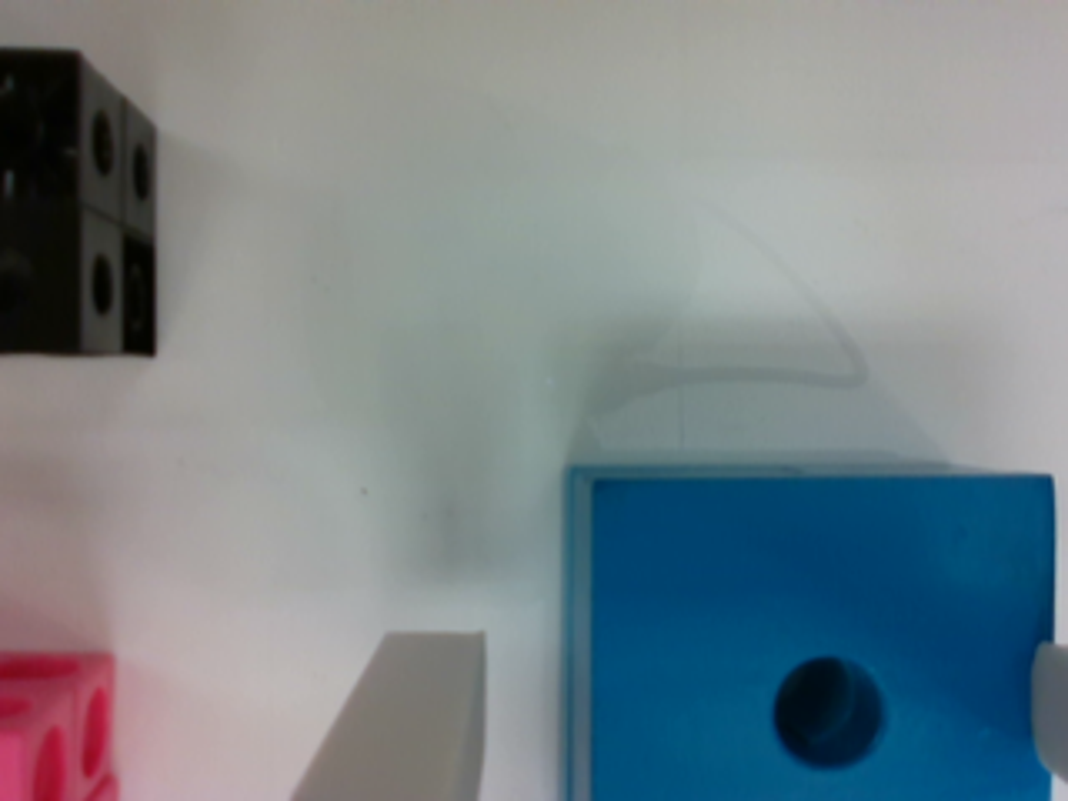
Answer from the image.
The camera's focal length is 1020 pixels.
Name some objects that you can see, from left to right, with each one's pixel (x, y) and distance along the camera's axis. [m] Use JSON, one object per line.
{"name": "pink cube block", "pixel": [55, 709], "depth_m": 0.142}
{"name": "black cube block", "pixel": [78, 161], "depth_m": 0.132}
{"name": "blue block", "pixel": [769, 635], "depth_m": 0.148}

